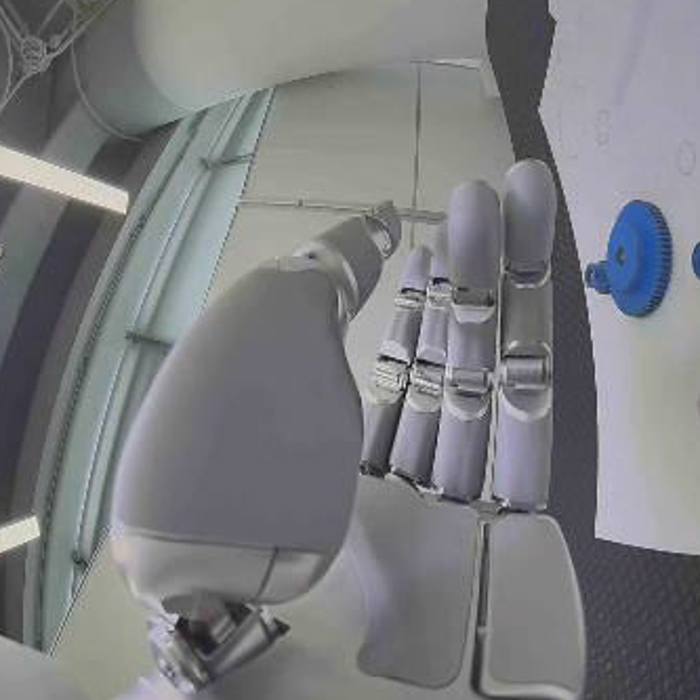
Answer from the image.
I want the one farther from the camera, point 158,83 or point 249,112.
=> Point 249,112
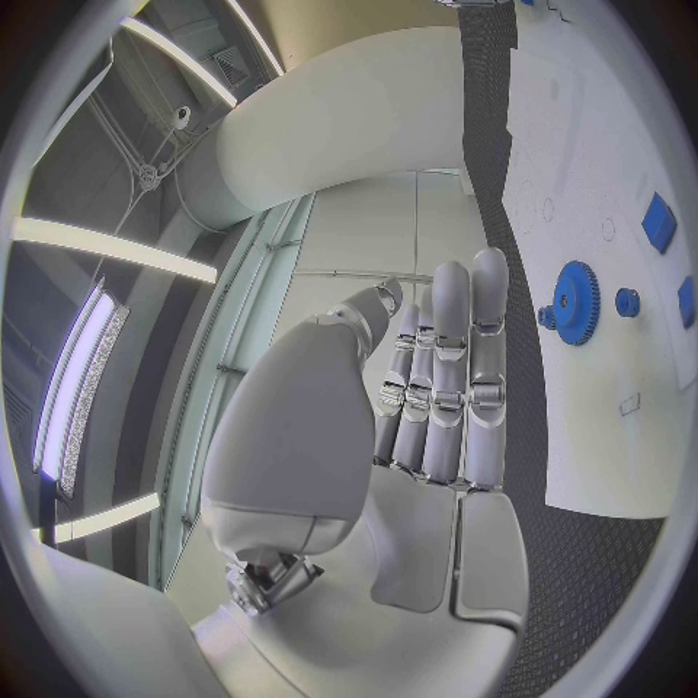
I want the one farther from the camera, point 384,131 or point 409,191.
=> Point 409,191
